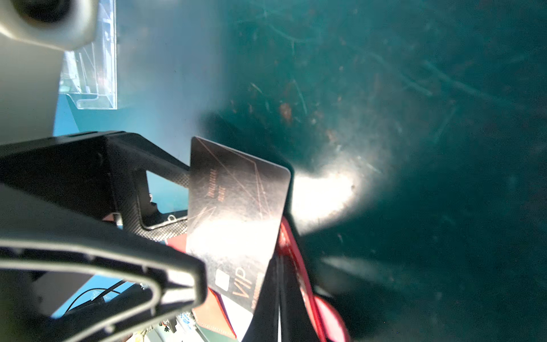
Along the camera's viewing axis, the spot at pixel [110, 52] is 17.4 centimetres out.
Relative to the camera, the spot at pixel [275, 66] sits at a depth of 7.1 centimetres.
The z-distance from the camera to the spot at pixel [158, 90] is 13.8 centimetres.
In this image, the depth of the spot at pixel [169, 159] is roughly 11.7 centimetres.
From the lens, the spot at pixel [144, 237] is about 7.3 centimetres away.
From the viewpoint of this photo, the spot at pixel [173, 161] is 11.7 centimetres away.
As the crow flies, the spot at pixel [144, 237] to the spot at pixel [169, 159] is 5.5 centimetres.
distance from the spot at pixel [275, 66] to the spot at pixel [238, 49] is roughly 2.1 centimetres
